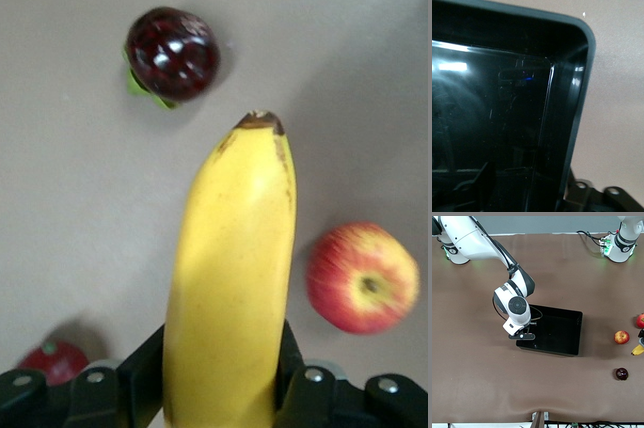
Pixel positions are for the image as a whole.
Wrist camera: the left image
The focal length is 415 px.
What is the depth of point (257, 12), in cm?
29.8
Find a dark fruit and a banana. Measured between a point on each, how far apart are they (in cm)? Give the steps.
Dark fruit: at (171, 55), depth ≈ 25.3 cm
Banana: at (226, 289), depth ≈ 12.0 cm
Gap across the image ≈ 12.2 cm
Depth gap = 25.3 - 12.0 = 13.3 cm
Straight-line distance = √(gap across the image² + depth gap²) = √(12.2² + 13.3²) = 18.0 cm
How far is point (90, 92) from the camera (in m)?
0.307
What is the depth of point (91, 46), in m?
0.302
